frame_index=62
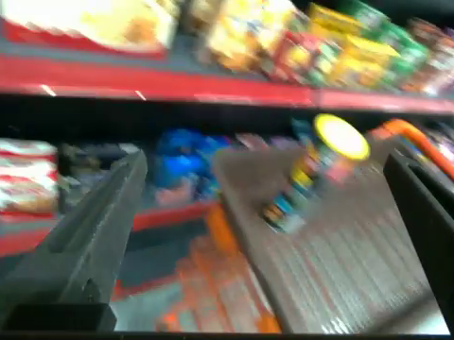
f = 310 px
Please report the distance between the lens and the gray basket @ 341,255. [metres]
0.555 metres
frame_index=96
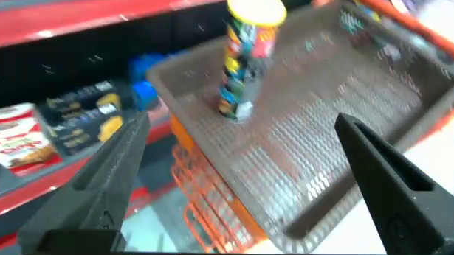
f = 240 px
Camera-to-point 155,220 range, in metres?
1.056 metres
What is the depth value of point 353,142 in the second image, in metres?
0.110 metres
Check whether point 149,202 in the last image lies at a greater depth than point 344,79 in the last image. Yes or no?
yes
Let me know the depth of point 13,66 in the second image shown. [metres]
0.624 metres
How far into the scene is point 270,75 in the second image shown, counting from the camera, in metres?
0.531 metres
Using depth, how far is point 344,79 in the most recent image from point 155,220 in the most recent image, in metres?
0.923 metres
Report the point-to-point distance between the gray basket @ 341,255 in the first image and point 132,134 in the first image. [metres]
0.667 metres
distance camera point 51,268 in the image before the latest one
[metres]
0.073 metres
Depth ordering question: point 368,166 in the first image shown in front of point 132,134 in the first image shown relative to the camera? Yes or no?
yes
